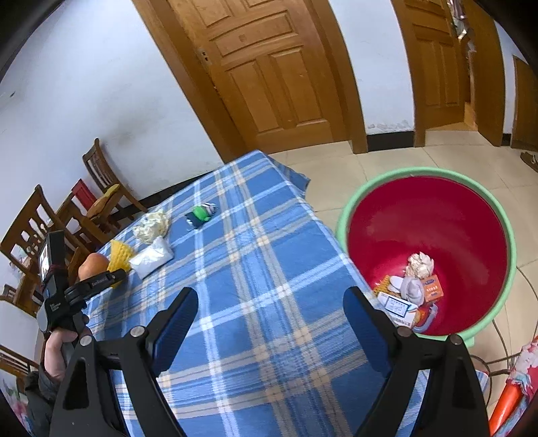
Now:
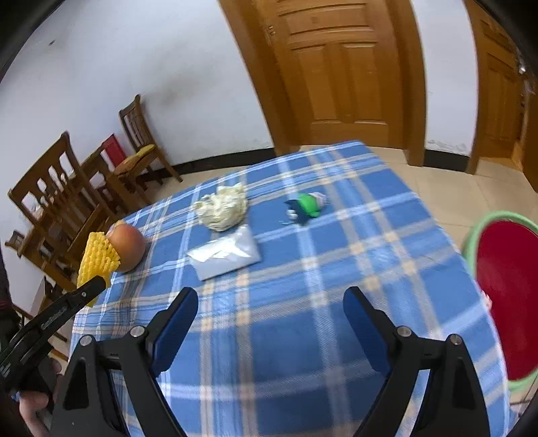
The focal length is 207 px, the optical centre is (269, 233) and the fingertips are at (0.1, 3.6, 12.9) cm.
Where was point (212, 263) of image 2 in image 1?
[143, 265]
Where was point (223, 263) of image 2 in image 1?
[150, 263]
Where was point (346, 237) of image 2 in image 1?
[224, 229]
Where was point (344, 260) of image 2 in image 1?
[219, 246]
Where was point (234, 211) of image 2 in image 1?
[158, 228]
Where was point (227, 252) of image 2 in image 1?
[150, 255]
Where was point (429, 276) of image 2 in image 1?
[280, 244]
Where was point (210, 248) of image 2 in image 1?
[141, 255]
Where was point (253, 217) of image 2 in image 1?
[172, 231]
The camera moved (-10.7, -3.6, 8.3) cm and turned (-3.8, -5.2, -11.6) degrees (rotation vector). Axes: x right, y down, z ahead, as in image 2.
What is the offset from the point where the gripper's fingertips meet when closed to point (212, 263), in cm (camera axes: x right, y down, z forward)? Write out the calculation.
Match in image 1: (143, 265)
Lens distortion: too large to triangulate
Estimated depth ≈ 19.3 cm
Right of the camera ≈ -5.5 cm
Down from the camera ≈ 2.8 cm
From the fingertips = (right, down, depth) − fingertips = (-5.5, 2.8, 19.3) − (0.1, 3.6, 12.9) = (-5.6, -0.8, 6.4) cm
Between the fingers? no
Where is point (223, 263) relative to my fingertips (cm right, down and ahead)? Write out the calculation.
Match in image 1: (150, 263)
Lens distortion: too large to triangulate
Estimated depth ≈ 19.4 cm
Right of the camera = (x − centre x) × depth / focal length = (223 − 269) × 19.4 / 207 = -4.3 cm
Down from the camera = (y − centre y) × depth / focal length = (263 − 233) × 19.4 / 207 = 2.8 cm
From the fingertips = (right, down, depth) − fingertips = (-4.3, 2.8, 19.4) − (0.1, 3.6, 12.9) = (-4.4, -0.8, 6.5) cm
Between the fingers? no
